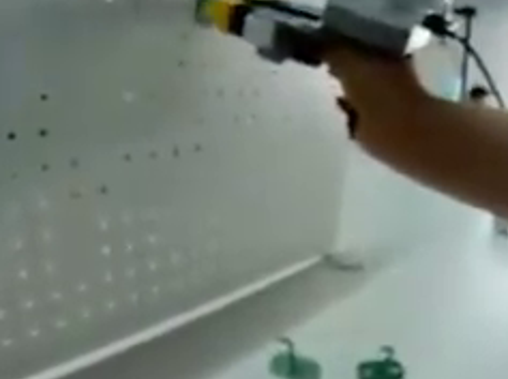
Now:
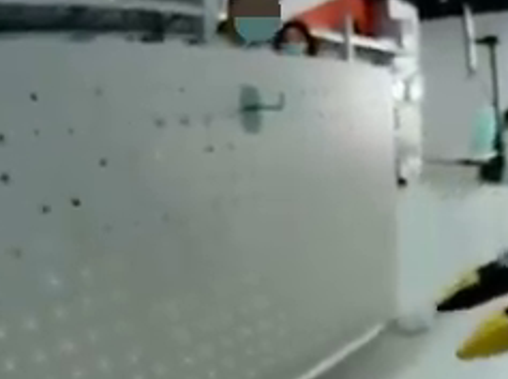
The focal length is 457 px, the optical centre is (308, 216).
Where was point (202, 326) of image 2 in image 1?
[128, 217]
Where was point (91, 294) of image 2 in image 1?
[15, 162]
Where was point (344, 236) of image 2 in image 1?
[288, 154]
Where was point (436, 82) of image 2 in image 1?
hidden
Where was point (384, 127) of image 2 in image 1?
hidden
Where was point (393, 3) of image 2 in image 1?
out of view
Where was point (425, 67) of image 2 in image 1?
hidden
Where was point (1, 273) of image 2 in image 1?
out of view
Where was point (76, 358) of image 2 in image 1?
out of view
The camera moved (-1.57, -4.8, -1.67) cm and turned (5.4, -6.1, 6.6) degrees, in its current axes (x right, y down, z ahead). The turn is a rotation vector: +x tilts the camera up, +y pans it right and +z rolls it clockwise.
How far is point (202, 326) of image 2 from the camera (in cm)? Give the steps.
Match in image 1: (128, 217)
Lens distortion: too large to triangulate
Estimated depth ≈ 39.7 cm
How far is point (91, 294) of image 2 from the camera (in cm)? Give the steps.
Match in image 1: (15, 162)
Lens distortion: too large to triangulate
Estimated depth ≈ 31.2 cm
